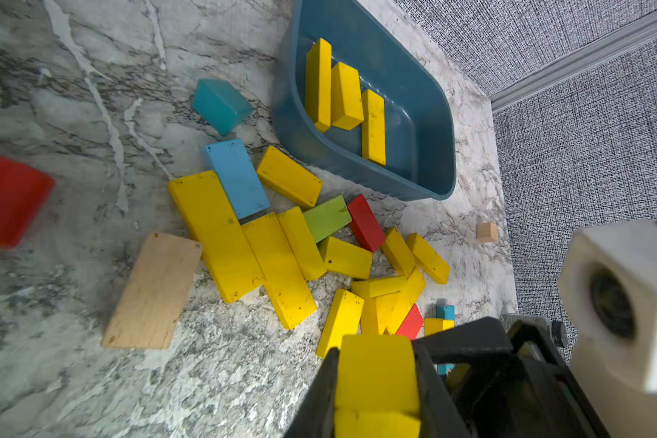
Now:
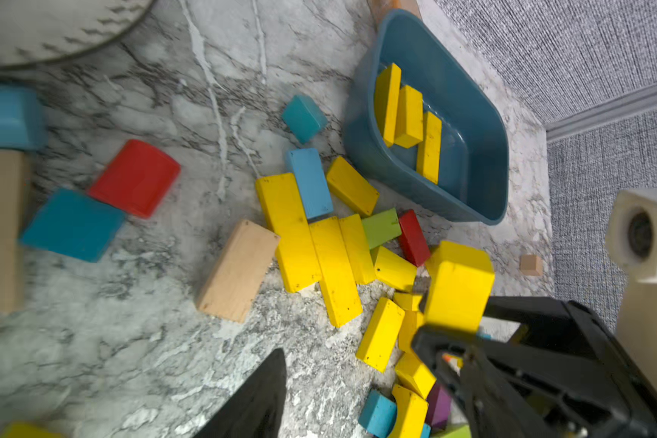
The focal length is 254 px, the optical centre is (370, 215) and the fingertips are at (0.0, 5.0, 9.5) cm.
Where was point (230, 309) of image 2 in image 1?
[146, 337]
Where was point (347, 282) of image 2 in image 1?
[295, 281]
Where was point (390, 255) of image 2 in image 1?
[342, 245]
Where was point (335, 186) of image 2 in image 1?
[268, 179]
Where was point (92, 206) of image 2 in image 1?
out of view
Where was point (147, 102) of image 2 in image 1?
out of view
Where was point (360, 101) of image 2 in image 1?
[283, 82]
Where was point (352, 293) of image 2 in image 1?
[303, 291]
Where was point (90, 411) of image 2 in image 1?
out of view
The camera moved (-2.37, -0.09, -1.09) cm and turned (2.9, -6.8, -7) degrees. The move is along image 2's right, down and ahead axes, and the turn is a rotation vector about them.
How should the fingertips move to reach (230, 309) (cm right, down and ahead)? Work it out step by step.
Match in image 1: (146, 337)
Lens distortion: small
With the camera's turn undone = (146, 337) rotated by (-2.9, 6.8, 7) degrees = (178, 316)
Parallax in x = 178 - 230 = -52 px
Pixels from centre = 178 - 370 = -192 px
Depth = (focal length * move right - pixels from centre * move ahead) / parallax = (254 * (-2.37) - (-192) * (-1.09)) / (-52) = (-601.98 - 209.28) / (-52) = -811.26 / (-52) = 15.6 cm
Right of the camera: about -8.7 cm
Down from the camera: about 5.4 cm
Offset = (right, down, depth) - fingertips = (-8.7, 5.4, 15.6) - (0.0, 5.0, 9.5) = (-8.7, 0.4, 6.1) cm
If I closed now, would that point be between the fingertips? no
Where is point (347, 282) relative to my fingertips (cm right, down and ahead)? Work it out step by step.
Match in image 1: (295, 281)
Lens distortion: small
With the camera's turn undone = (295, 281) rotated by (-2.9, 6.8, 7) degrees = (318, 285)
Parallax in x = 318 - 347 = -29 px
Pixels from centre = 318 - 370 = -52 px
Depth = (focal length * move right - pixels from centre * move ahead) / parallax = (254 * (-2.37) - (-52) * (-1.09)) / (-29) = (-601.98 - 56.68) / (-29) = -658.66 / (-29) = 22.7 cm
Right of the camera: about -2.1 cm
Down from the camera: about 5.6 cm
Offset = (right, down, depth) - fingertips = (-2.1, 5.6, 22.7) - (0.0, 5.0, 9.5) = (-2.1, 0.6, 13.2) cm
If I closed now, would that point be between the fingertips? no
